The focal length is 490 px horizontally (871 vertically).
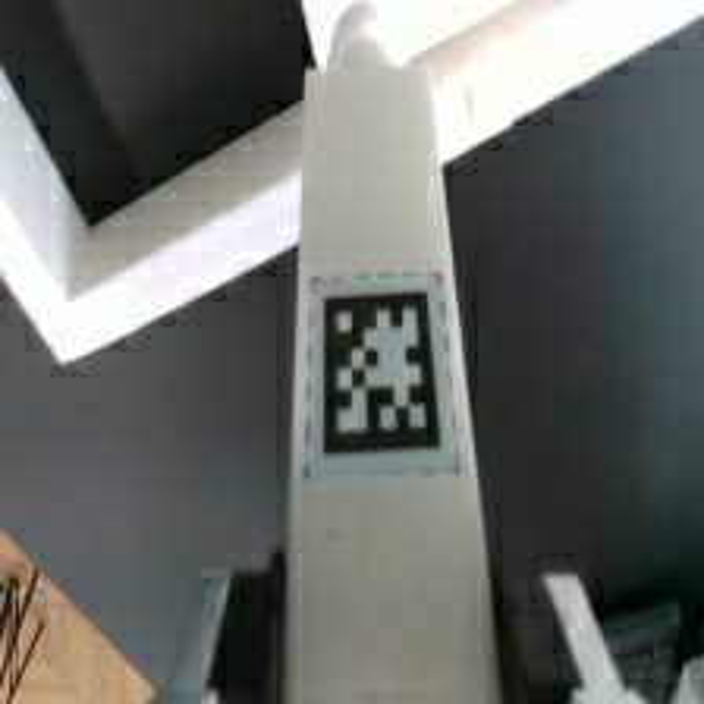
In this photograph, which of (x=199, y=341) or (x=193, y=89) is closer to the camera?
(x=193, y=89)

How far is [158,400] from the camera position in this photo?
309mm

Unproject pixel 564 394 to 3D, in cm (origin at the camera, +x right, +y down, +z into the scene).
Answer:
(13.2, 1.7, 31.7)

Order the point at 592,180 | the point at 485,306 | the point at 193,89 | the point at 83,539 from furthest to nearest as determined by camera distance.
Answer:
the point at 83,539 > the point at 485,306 > the point at 592,180 > the point at 193,89

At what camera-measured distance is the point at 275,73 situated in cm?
21.9

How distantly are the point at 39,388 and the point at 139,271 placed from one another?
12.4 centimetres

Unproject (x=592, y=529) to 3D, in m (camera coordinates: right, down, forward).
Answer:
(0.182, 0.080, 0.385)

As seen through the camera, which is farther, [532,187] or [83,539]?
[83,539]

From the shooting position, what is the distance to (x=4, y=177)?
0.211 meters

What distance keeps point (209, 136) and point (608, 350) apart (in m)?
0.237

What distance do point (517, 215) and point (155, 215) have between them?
0.178m

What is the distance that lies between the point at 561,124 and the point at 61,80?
226 millimetres

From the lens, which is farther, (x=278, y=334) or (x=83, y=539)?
(x=83, y=539)

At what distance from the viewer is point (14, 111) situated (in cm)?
21.8

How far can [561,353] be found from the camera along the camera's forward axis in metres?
0.301

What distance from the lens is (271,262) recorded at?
0.264 m

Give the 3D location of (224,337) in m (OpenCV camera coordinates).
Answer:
(-0.077, -0.003, 0.287)

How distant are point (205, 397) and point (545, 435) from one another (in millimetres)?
222

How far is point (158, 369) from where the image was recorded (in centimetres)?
29.7

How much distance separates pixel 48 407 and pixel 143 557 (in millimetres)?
108

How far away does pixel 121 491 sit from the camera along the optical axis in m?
0.347

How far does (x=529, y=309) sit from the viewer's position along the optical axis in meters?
0.284

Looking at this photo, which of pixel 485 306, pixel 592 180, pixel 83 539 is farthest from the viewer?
pixel 83 539
